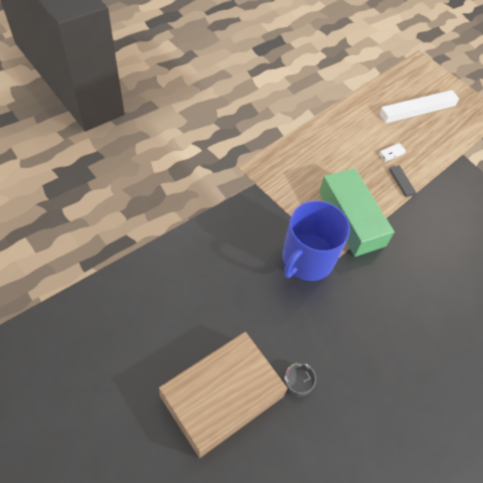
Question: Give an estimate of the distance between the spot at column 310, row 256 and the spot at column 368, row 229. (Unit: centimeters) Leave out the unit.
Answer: 14.2

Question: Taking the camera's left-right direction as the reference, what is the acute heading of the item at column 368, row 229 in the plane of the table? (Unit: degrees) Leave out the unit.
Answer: 69

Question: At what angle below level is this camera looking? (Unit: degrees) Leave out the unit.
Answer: 58

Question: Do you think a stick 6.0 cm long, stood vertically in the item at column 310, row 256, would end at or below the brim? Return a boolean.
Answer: true

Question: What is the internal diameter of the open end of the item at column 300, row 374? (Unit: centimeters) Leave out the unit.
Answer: 4.4

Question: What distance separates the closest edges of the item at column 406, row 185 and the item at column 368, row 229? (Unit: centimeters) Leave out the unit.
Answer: 9.4

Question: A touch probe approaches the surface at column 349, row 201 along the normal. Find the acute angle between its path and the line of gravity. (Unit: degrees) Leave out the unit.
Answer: 0

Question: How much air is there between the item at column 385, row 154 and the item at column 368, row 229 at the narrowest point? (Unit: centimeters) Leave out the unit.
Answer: 10.4

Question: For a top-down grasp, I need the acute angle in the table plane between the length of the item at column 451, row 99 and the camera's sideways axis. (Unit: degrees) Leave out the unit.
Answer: 22

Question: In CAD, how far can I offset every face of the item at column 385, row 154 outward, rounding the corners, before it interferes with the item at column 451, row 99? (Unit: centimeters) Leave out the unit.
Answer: 6.7

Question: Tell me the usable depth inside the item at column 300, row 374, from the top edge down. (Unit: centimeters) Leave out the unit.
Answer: 1.9

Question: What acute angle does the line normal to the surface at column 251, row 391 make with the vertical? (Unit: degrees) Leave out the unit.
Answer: 0

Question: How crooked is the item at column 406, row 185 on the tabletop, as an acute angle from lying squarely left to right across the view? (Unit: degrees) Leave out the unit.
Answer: 71

